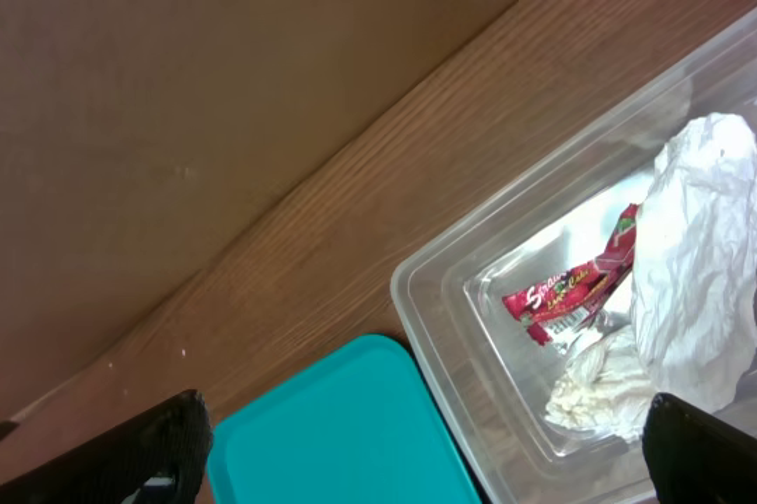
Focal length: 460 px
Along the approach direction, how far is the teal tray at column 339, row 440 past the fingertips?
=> 0.258 metres.
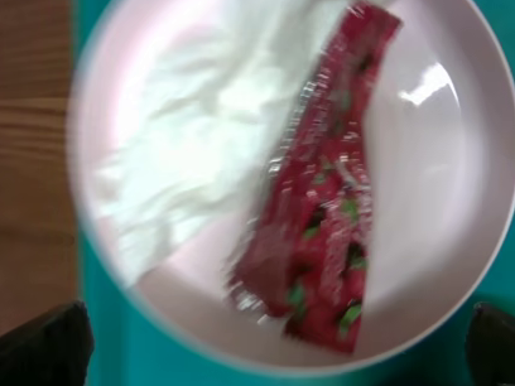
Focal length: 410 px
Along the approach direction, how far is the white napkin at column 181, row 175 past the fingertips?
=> 0.114 metres.
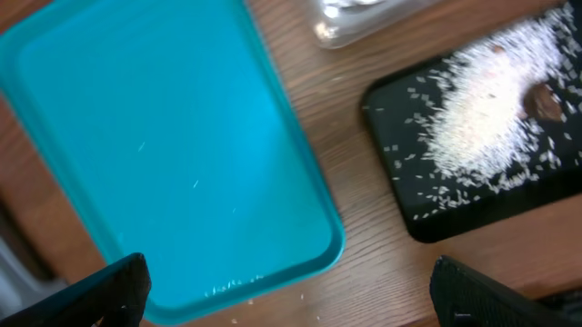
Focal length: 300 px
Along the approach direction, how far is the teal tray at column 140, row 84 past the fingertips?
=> 0.284 metres.
